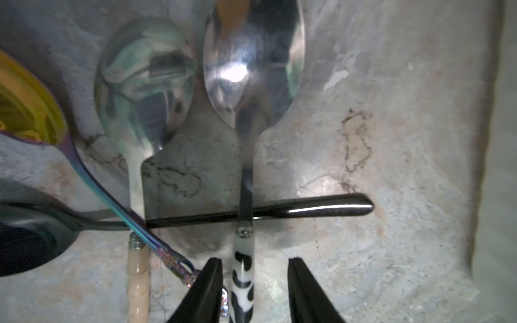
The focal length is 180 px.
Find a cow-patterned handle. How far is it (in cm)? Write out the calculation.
Position in the image: (243, 268)
Endpoints: (232, 277), (254, 278)
Apparent size = √((254 − 232)² + (278 − 277)²) = 22 px
Real size ≈ 1.1 cm
Distance = focal length × real size ÷ apparent size = 180 × 1.1 ÷ 22 = 9.0 cm
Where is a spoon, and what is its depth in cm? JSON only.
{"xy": [254, 52], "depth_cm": 7.4}
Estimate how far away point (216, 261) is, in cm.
9.0
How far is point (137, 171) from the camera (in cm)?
8.5
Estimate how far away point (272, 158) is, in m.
0.093
